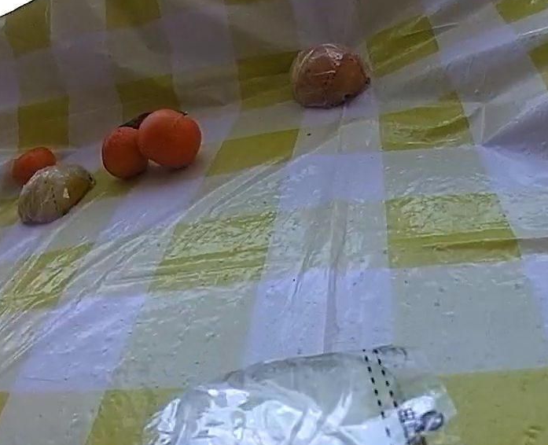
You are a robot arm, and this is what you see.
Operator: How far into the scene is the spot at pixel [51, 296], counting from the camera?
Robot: 24.8 centimeters
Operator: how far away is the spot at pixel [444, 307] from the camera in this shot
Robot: 17.2 centimeters
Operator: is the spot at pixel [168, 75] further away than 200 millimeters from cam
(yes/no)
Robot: yes
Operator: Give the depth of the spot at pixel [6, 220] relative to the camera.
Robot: 37.0 centimeters
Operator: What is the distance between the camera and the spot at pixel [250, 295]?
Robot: 20.4 centimeters
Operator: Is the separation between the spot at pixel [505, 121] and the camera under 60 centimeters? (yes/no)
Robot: yes
